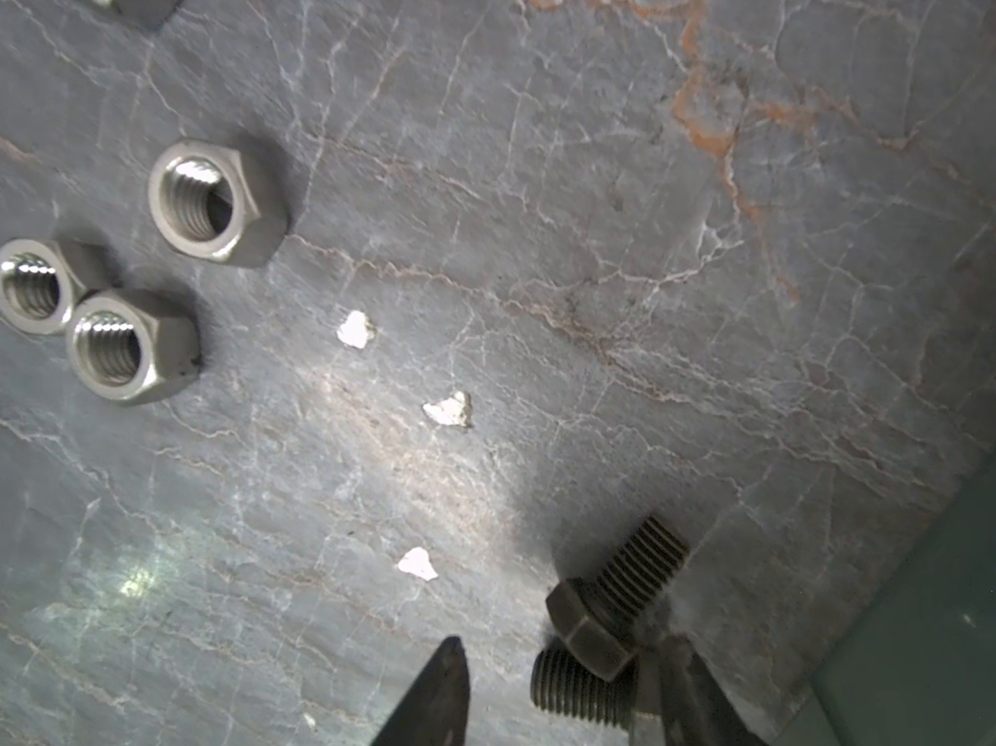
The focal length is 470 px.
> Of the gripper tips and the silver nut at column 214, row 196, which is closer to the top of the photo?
the silver nut at column 214, row 196
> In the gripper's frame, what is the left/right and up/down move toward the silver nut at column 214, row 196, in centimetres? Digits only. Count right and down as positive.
[-8, -8]
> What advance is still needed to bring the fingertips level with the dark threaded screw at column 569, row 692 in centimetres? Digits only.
1
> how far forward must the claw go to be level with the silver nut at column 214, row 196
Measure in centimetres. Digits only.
6
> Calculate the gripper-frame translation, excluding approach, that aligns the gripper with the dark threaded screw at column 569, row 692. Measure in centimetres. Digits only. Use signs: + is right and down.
[0, 2]
